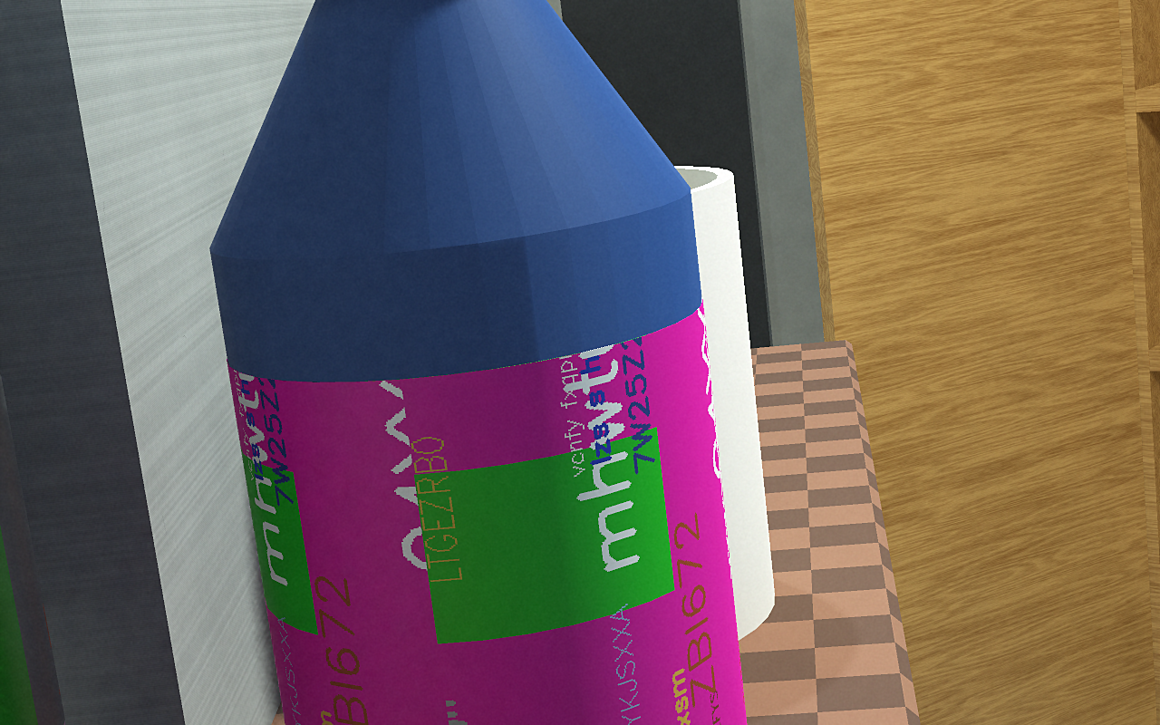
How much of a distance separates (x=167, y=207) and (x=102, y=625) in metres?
0.070

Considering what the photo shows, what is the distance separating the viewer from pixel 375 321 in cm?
19.6

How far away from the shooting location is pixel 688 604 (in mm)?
213

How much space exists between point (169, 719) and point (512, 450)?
0.097 meters

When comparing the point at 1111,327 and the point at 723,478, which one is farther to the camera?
the point at 1111,327

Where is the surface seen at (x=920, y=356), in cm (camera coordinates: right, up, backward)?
(25.9, 0.4, -135.2)

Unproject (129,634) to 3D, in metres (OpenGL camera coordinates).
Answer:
(-0.067, -0.040, -0.263)

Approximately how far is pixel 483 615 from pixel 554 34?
0.225 ft

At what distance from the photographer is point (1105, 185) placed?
1421 millimetres

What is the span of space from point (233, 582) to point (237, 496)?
1.8cm

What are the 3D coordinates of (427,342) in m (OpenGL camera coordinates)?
(-0.017, 0.002, -0.195)

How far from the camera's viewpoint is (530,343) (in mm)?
197

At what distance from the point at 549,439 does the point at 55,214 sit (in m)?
0.092

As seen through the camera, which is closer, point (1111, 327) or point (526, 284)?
point (526, 284)

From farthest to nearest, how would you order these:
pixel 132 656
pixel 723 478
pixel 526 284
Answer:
pixel 723 478 > pixel 132 656 > pixel 526 284

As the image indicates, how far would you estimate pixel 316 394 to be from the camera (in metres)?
0.201

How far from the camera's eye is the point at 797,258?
335.2 cm

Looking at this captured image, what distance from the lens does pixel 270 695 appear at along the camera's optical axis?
32.7cm

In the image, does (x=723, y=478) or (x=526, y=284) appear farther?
(x=723, y=478)

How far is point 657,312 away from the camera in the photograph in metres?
0.207

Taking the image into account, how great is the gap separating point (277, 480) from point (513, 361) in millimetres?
34

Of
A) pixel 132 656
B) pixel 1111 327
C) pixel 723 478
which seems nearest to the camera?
pixel 132 656

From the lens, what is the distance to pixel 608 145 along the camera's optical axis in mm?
206
